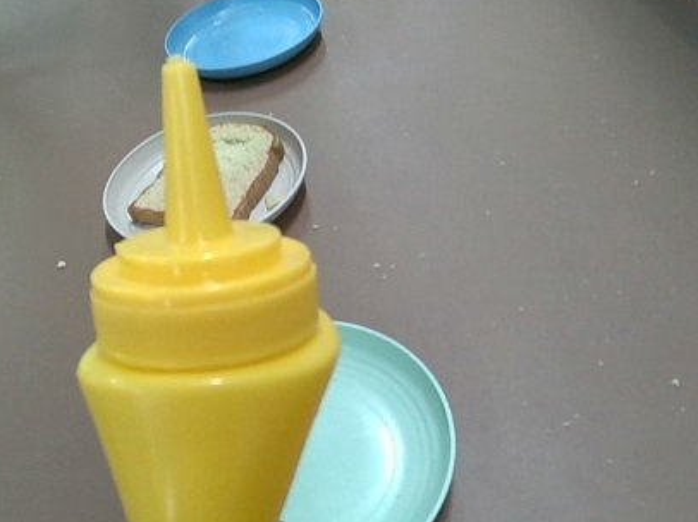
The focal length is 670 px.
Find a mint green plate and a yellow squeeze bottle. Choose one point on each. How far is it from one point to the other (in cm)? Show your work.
Mint green plate: at (377, 467), depth ≈ 42.8 cm
Yellow squeeze bottle: at (205, 373), depth ≈ 10.4 cm
Offset across the image ≈ 11.0 cm
Depth offset = 42.8 - 10.4 = 32.4 cm
Total distance = sqrt(offset across the image^2 + depth offset^2) = sqrt(11.0^2 + 32.4^2) = 34.2 cm
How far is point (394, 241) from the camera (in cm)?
56.4
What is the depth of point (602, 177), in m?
0.568
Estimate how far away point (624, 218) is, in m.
0.533
